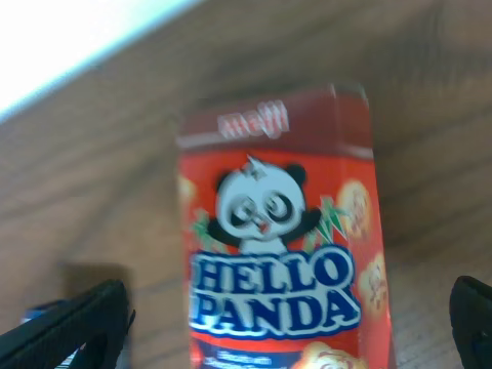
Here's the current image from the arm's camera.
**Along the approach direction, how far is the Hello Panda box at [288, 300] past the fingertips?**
10 mm.

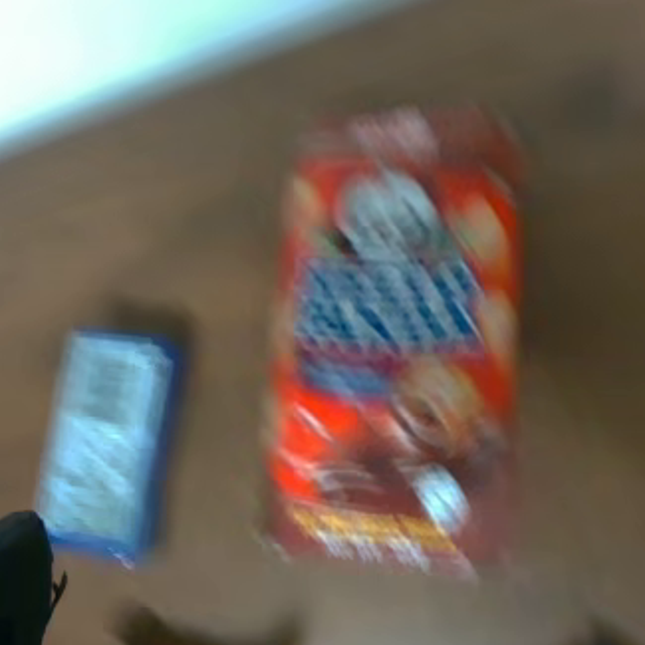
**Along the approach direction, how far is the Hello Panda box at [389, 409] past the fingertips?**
92 mm.

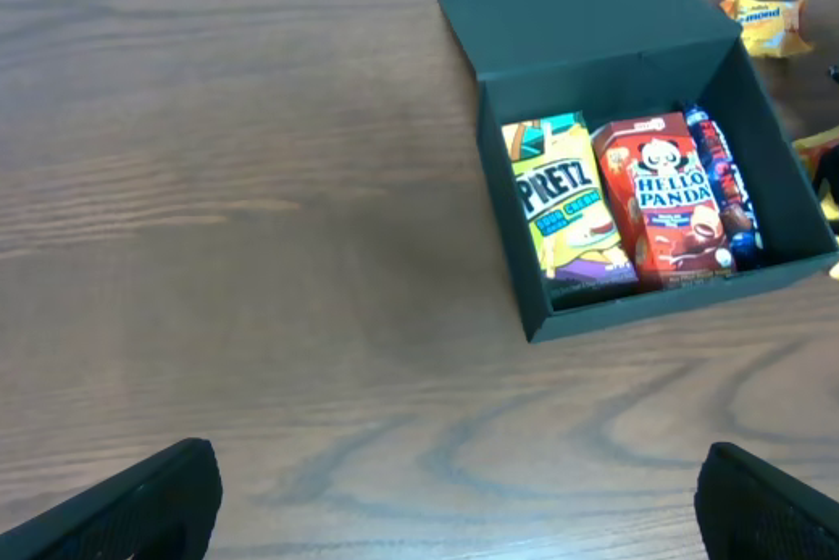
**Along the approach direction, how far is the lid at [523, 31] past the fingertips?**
384 mm.

